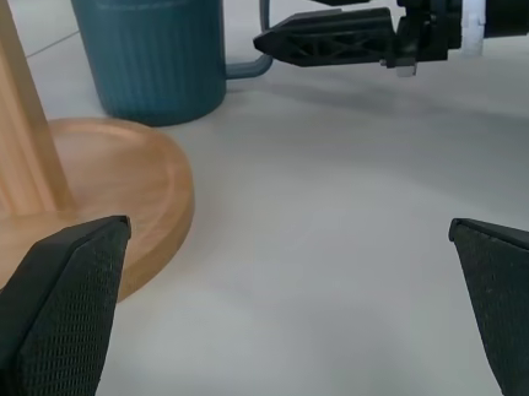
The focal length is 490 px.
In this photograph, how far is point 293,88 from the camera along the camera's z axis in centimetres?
29.9

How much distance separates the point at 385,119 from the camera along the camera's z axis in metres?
0.266

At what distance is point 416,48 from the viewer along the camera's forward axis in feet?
0.752

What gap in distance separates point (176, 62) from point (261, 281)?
12.5cm

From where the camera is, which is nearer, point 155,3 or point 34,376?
point 34,376

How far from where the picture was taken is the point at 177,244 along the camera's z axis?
19.3 cm

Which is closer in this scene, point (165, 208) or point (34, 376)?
point (34, 376)

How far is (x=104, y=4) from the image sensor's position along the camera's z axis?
220 mm

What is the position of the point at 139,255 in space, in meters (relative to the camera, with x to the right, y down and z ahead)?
(-0.046, 0.021, 0.176)

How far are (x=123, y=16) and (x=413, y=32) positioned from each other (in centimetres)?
13.6

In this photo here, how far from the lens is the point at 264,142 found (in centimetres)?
25.5

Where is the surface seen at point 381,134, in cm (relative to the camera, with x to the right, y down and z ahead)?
(6.1, -3.3, 25.5)

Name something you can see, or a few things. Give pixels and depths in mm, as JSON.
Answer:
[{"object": "mug", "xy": [156, 14], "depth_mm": 225}]

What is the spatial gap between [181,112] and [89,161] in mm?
61

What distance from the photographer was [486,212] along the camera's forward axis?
205 millimetres

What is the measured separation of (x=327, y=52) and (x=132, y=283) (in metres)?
0.152

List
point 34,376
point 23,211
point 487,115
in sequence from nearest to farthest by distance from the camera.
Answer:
point 34,376 → point 23,211 → point 487,115

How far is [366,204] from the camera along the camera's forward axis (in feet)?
0.699
